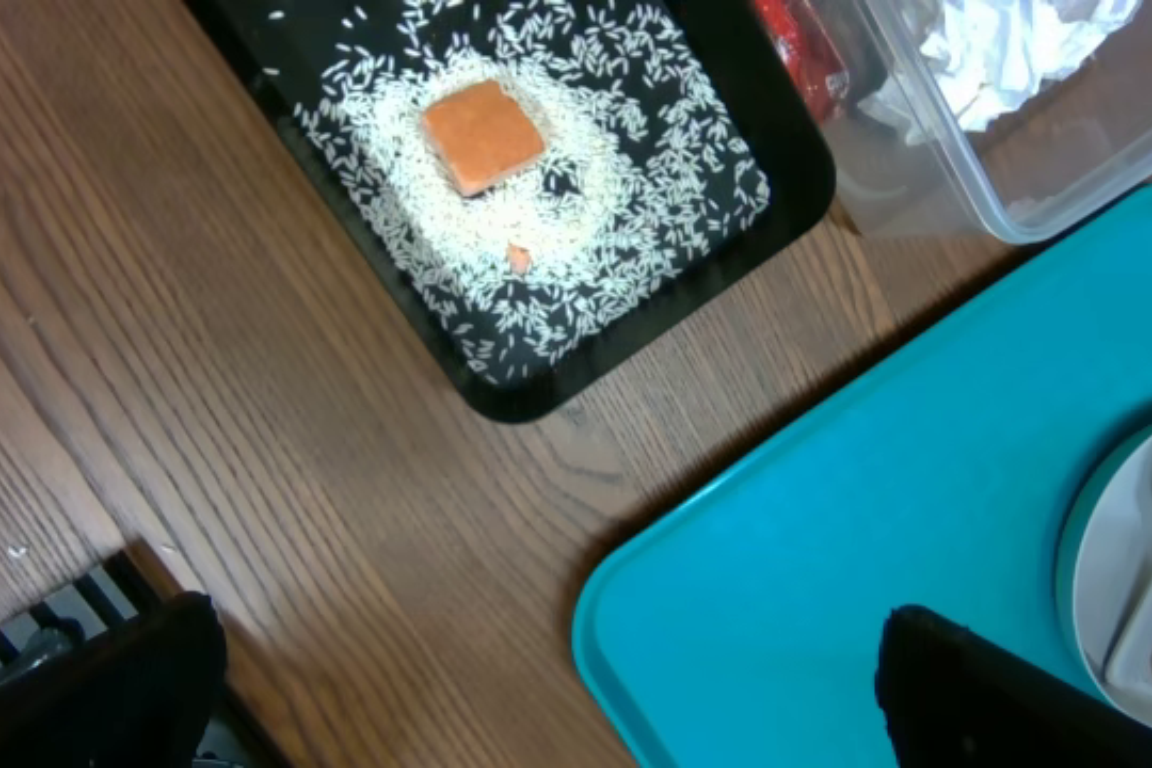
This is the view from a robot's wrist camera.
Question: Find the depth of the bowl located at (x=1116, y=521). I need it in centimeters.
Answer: Approx. 38.0 cm

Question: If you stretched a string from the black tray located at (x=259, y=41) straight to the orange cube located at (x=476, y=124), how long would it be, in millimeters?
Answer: Approx. 98 mm

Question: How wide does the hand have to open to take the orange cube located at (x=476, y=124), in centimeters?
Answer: Approx. 3.9 cm

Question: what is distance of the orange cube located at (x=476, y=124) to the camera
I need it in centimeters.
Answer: Approx. 28.1 cm

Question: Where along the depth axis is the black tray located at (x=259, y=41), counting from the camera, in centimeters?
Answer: Approx. 28.4 cm

